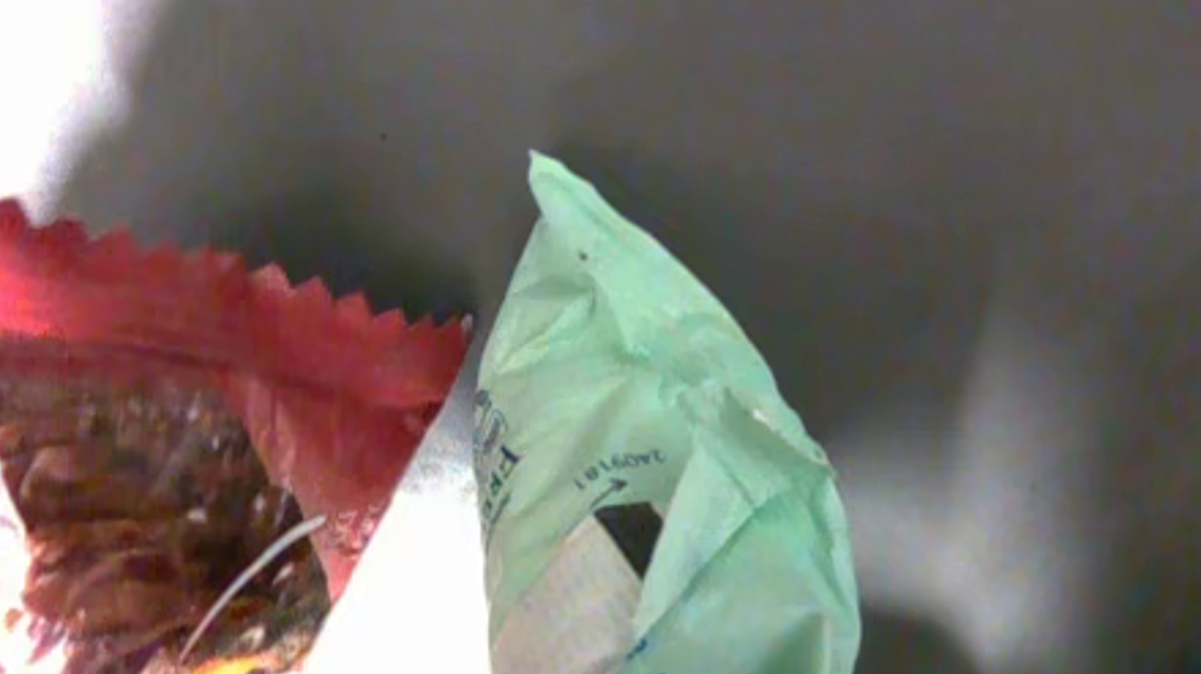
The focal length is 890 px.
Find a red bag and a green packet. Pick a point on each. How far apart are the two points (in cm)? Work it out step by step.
Red bag: at (159, 413), depth ≈ 7.4 cm
Green packet: at (670, 571), depth ≈ 6.3 cm
Difference across the image ≈ 4.4 cm
Depth difference = 7.4 - 6.3 = 1.1 cm
Straight-line distance = √(difference across the image² + depth difference²) = √(4.4² + 1.1²) = 4.5 cm
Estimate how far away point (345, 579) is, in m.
0.091
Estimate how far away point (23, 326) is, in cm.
6.5
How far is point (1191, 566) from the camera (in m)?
0.115
